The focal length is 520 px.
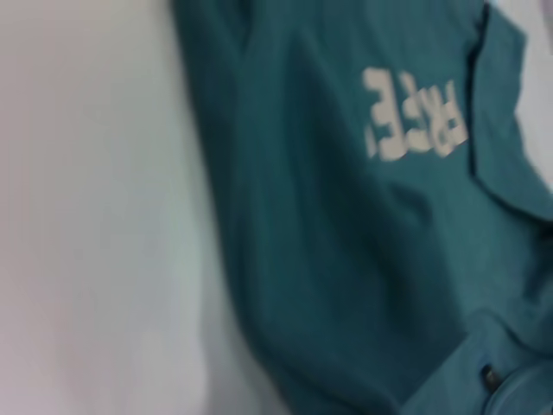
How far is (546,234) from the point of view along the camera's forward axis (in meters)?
0.500

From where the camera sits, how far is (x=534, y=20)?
0.737 meters

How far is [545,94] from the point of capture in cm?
68.5

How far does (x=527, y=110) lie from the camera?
0.586m
